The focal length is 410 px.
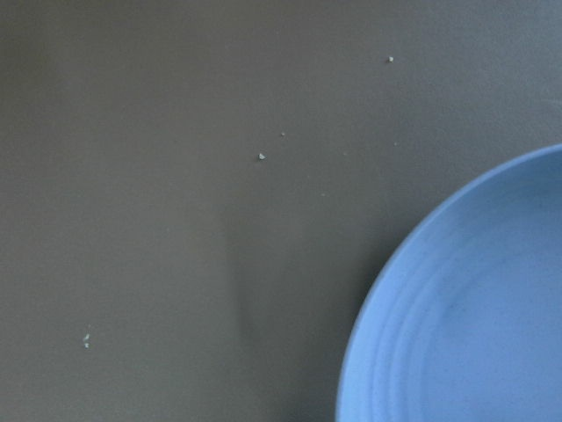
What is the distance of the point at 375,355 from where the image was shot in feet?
0.58

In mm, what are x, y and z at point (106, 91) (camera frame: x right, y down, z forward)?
(-77, -54, 181)

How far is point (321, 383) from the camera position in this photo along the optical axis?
0.19 metres

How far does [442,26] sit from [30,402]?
0.25 meters

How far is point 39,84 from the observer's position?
0.586ft

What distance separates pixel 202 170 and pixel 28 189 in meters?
0.08

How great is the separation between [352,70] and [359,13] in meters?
0.03

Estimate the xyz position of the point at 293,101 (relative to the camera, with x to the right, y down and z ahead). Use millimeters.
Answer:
(6, -51, 186)

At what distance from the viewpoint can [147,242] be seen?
0.18m

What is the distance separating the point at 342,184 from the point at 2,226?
0.15m

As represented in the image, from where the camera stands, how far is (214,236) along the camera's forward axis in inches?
7.30

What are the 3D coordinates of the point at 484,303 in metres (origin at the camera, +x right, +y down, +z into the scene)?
(0.095, 0.042, 0.191)

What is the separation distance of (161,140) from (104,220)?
4.4 cm

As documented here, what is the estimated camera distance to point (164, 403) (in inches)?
7.32

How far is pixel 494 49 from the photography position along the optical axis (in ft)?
0.63

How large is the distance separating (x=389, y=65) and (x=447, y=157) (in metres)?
0.05

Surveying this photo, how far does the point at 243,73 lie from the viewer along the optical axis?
184mm

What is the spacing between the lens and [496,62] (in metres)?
0.19
